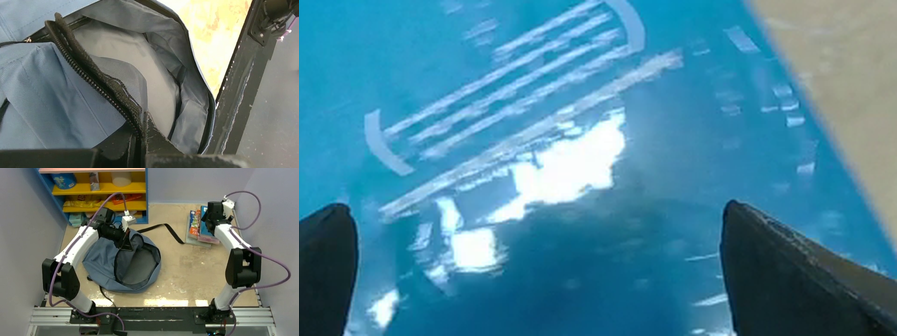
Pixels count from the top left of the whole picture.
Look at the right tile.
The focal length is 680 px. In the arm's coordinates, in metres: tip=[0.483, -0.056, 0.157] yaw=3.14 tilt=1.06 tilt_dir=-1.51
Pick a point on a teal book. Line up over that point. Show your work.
Teal book: at (496, 59)
Going straight down, the gripper lands at: (552, 227)
Offset right in the image ≈ -0.016 m
Offset up in the image ≈ 0.047 m
Image right, in the arm's axes = (cos(yaw), sin(yaw)) = (cos(3.14), sin(3.14)) = (-1.000, 0.002)
Image up, in the arm's axes = (-sin(yaw), cos(yaw)) = (-0.002, -1.000)
Move = offset right × image right + offset up × image up = -0.016 × (-1.000, 0.002) + 0.047 × (-0.002, -1.000) = (0.016, -0.047) m
Goal = tip + move = (0.483, -0.056) + (0.016, -0.047) = (0.499, -0.103) m
Distance to move = √(0.016² + (-0.047)²) = 0.050 m
Lined up before moving (within 0.02 m)? 0.050 ≥ 0.02, so no
